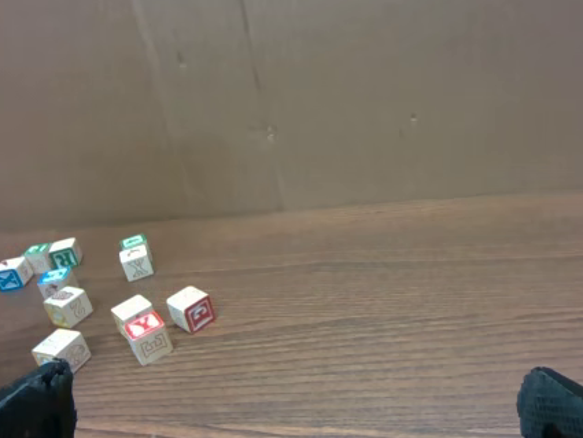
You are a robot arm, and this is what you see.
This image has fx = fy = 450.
1. Find the distance between point [109, 177] and point [571, 361]. (in mm) Digits only.
647
2. Find the distance between point [294, 291] and point [340, 323]. (in mm) Digits only.
76
3. Find the distance between point [217, 246] and point [526, 39]. (in mm) Digits only.
447
4. Figure out whether point [571, 361] or point [22, 368] is nearer the camera.
point [571, 361]
5. How far does point [340, 323] lie from the point of view of this shot (mm)? Digits only.
398
6. What's the depth of point [109, 177] in this frame (mm)? Digits only.
704
7. Looking at this photo, is point [294, 291] farther from the camera than point [217, 246]? (yes/no)
no
